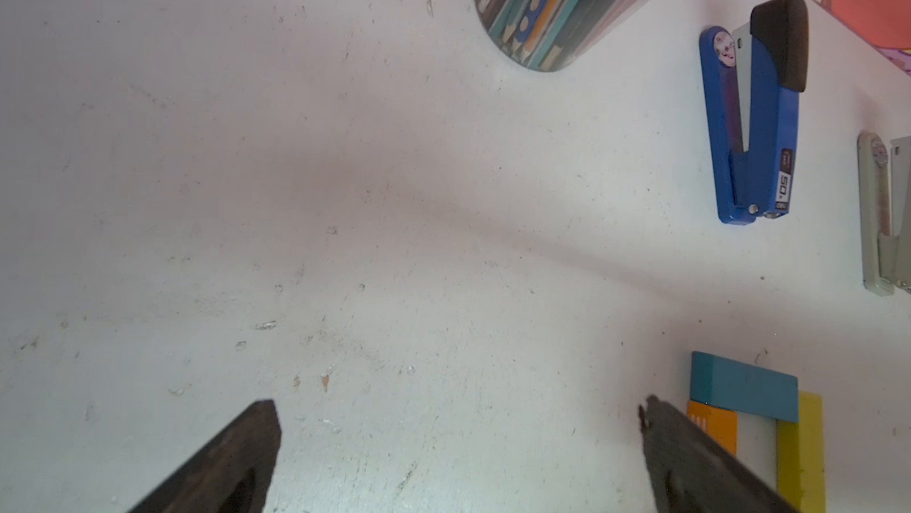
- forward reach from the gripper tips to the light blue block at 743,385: 4.3 inches
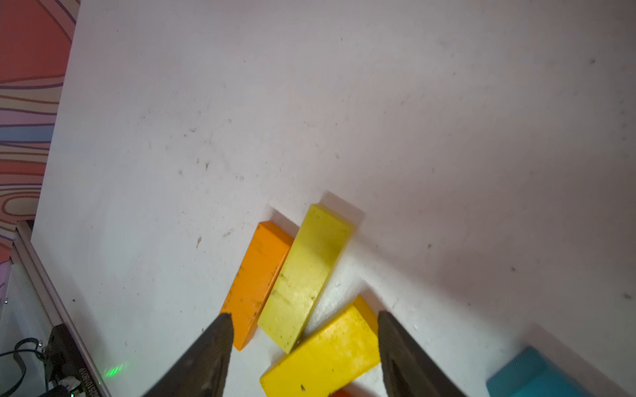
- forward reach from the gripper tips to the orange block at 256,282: 2.1 inches
